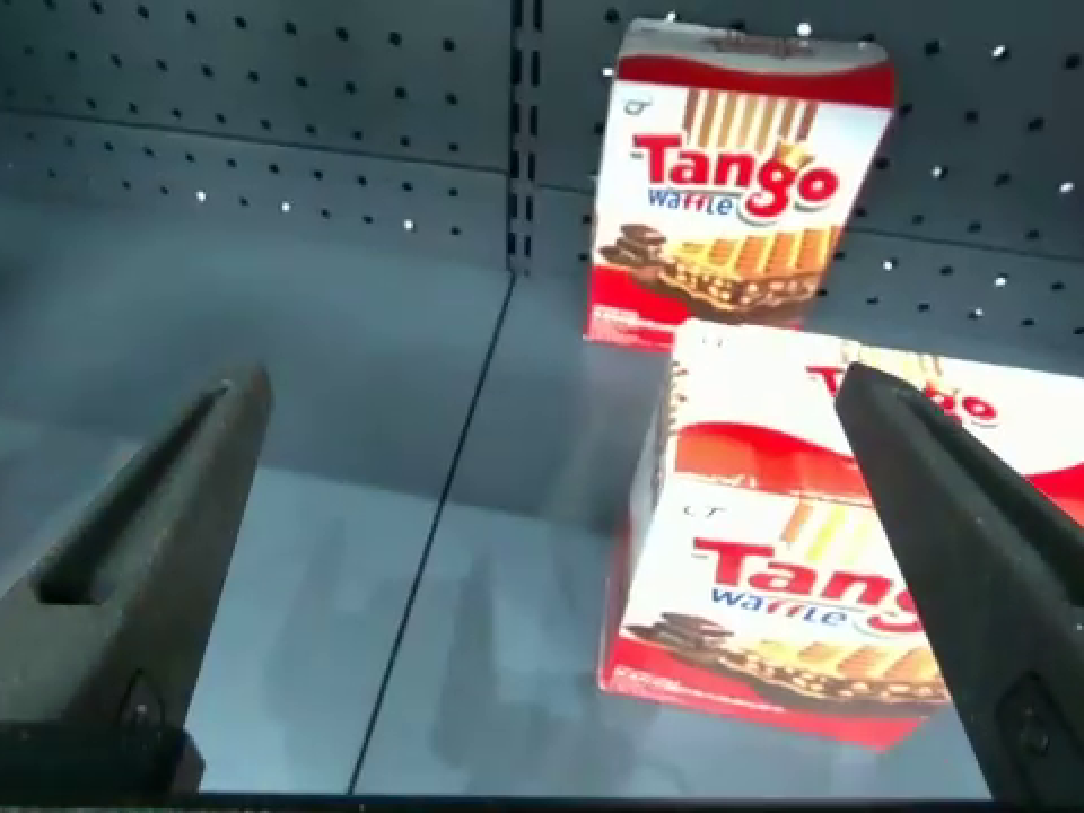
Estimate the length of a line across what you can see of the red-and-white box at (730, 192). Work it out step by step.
Actual span: about 9.9 cm
Edges: (597, 178), (853, 206)
Apparent span = sqrt((853 - 597)^2 + (206 - 178)^2) = 258 px
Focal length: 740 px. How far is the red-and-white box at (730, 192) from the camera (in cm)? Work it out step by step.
Distance = focal length * actual span / apparent span = 740 * 9.9 / 258 = 28.4 cm
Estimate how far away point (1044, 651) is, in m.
0.073
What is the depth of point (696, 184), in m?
0.283
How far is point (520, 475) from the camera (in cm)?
31.7
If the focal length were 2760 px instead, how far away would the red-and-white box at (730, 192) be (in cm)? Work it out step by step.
Distance = focal length * actual span / apparent span = 2760 * 9.9 / 258 = 105.9 cm
